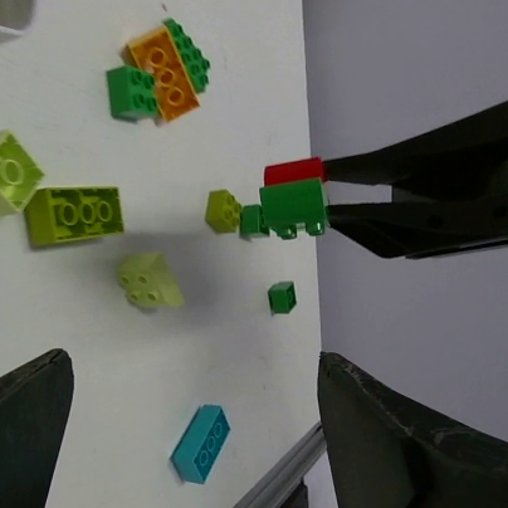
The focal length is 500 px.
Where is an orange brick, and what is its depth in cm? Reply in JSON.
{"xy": [154, 53], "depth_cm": 37.8}
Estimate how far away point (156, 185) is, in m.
0.409
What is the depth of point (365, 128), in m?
0.777
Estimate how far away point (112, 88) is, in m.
0.356
